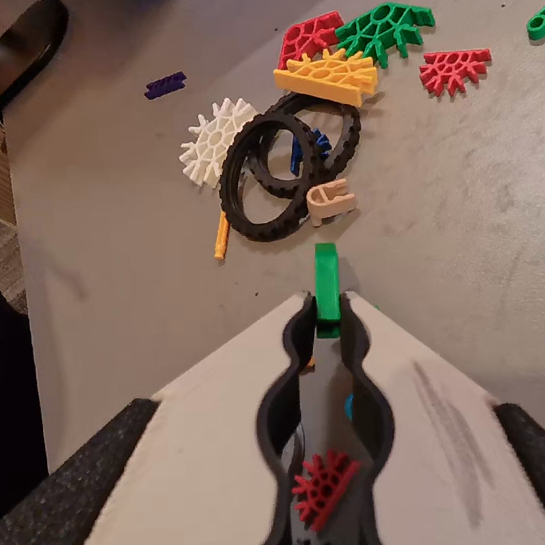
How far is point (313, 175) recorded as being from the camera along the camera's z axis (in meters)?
0.188

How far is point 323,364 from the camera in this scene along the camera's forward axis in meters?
0.167

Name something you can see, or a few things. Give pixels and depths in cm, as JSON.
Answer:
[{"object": "grey table", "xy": [454, 199], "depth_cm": 16.6}, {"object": "red connector", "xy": [320, 487], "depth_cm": 14.5}, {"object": "white snowflake", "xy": [209, 143], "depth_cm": 23.5}]

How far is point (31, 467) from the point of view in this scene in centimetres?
23.2

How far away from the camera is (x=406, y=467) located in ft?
0.253
